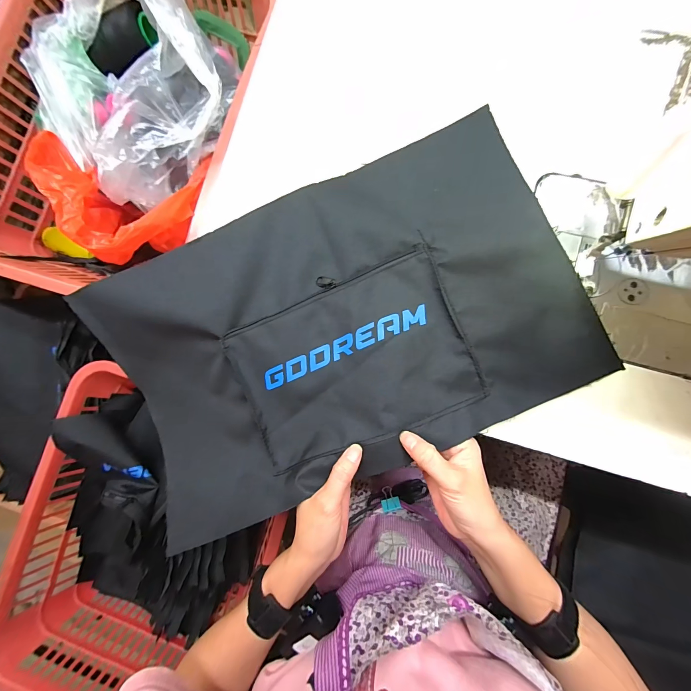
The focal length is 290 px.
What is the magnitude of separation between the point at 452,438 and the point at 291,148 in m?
0.408

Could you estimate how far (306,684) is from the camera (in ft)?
0.698

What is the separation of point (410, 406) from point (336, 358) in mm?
87

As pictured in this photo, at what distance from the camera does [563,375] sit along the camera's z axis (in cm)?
30.1

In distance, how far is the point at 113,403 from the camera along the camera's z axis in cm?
49.6

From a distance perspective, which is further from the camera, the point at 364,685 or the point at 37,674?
the point at 37,674

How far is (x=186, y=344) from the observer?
332mm

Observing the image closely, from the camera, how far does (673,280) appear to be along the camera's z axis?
300 mm

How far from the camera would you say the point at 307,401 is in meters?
0.308

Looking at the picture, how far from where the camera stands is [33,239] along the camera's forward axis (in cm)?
46.9

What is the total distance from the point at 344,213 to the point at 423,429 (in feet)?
0.800

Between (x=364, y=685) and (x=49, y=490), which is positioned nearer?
(x=364, y=685)

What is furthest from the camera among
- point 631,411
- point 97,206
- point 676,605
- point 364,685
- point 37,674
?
point 676,605

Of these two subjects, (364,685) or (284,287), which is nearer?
(364,685)

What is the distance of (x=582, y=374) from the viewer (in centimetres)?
30.3

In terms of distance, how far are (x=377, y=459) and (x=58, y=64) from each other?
0.657m

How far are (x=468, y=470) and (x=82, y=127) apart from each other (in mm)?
636

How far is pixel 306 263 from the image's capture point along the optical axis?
32.6cm

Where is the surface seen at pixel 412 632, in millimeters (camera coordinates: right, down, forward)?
(51, 219, 224)

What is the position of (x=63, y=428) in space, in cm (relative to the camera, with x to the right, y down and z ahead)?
(-43.0, 12.6, 44.7)

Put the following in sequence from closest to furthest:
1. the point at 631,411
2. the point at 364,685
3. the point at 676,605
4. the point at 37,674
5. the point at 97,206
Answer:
the point at 364,685 < the point at 631,411 < the point at 97,206 < the point at 37,674 < the point at 676,605

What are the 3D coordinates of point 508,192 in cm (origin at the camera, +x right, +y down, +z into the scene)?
(17.8, -16.7, 32.0)

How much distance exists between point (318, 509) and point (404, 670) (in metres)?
0.125
